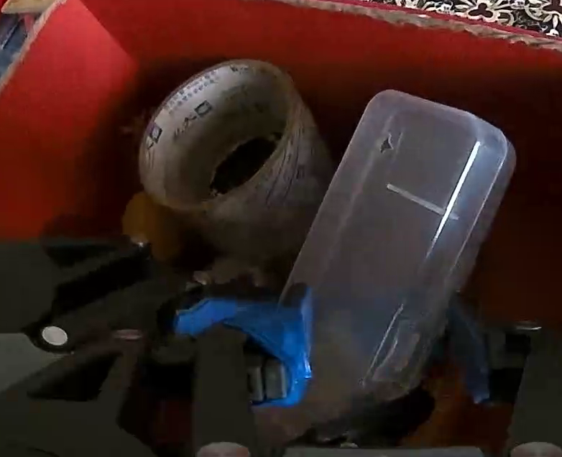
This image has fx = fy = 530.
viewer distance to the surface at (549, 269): 222 millimetres
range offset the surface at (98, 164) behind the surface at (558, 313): 101 millimetres
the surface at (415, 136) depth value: 135 millimetres
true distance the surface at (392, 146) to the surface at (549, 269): 131 millimetres
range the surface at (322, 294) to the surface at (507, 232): 134 millimetres
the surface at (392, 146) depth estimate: 139 millimetres
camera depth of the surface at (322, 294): 142 millimetres
